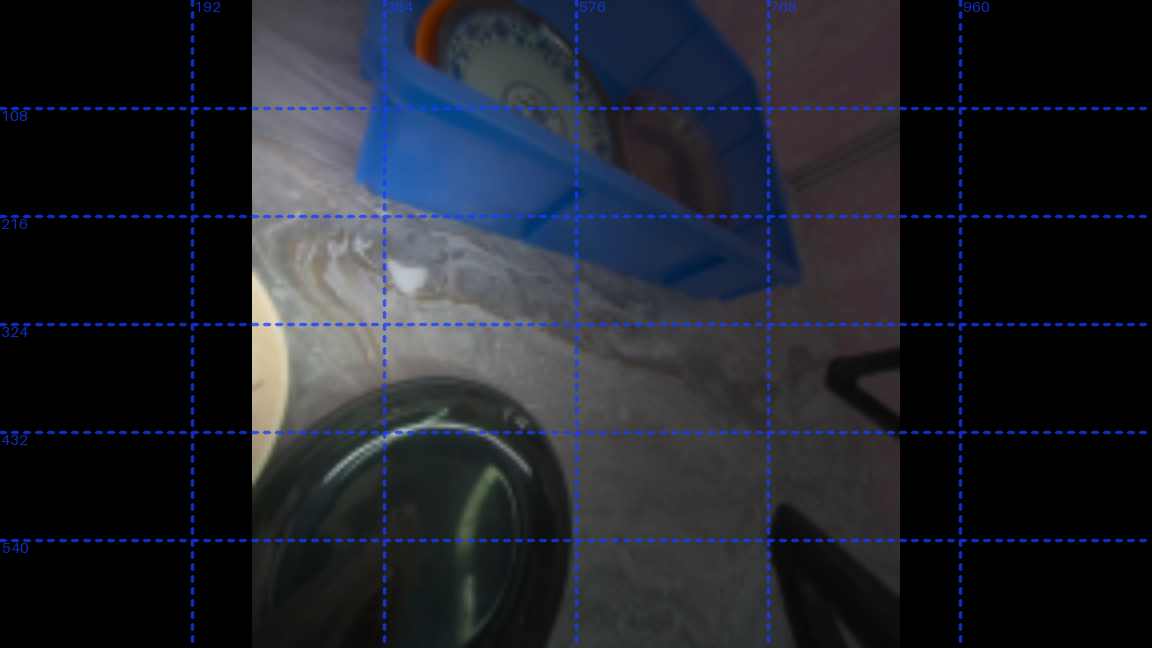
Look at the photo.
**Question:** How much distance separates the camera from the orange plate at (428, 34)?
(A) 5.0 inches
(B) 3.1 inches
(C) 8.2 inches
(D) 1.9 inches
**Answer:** C

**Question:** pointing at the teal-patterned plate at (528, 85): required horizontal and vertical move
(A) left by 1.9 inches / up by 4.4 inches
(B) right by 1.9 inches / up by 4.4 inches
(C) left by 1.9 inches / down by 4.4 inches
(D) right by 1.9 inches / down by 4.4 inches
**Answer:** A

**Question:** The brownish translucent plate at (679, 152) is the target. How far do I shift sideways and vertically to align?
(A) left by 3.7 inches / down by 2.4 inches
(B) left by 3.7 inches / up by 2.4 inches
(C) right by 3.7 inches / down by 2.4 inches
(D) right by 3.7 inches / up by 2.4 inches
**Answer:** D

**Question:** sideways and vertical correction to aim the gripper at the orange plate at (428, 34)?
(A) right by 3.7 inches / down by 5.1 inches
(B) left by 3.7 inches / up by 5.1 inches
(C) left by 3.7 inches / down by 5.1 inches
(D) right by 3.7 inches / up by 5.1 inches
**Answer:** B

